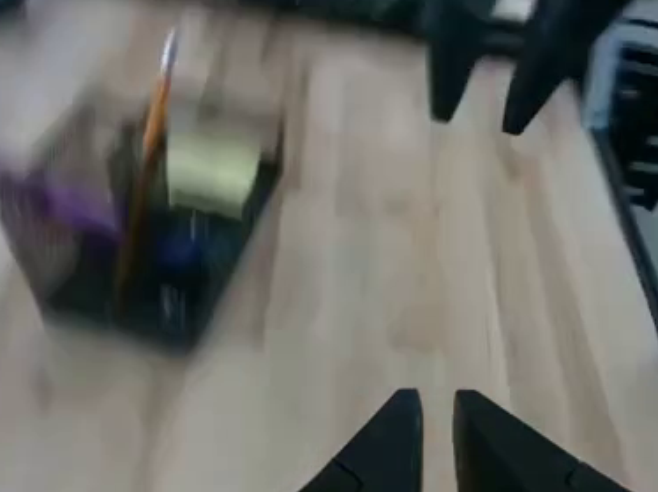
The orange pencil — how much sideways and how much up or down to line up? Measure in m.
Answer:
left by 0.153, up by 0.053
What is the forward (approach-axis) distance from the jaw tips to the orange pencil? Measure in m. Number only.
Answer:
0.274
